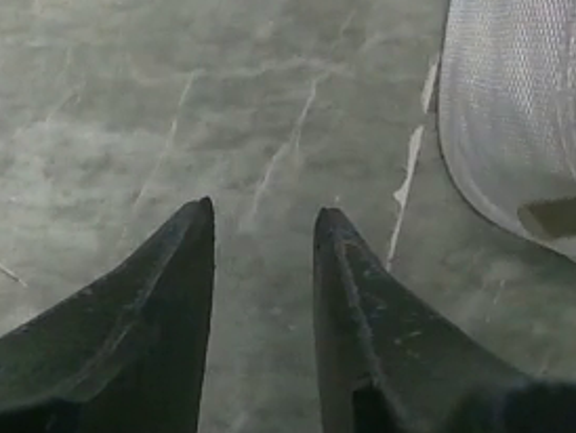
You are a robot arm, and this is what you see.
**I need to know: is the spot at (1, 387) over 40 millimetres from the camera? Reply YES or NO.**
YES.

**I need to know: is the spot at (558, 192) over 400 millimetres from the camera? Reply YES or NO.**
NO.

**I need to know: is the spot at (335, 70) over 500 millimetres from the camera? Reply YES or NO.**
NO.

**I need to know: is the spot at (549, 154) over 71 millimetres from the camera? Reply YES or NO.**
YES.

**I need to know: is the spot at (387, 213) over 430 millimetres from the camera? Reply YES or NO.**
NO.

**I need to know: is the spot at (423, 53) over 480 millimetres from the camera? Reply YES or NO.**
NO.

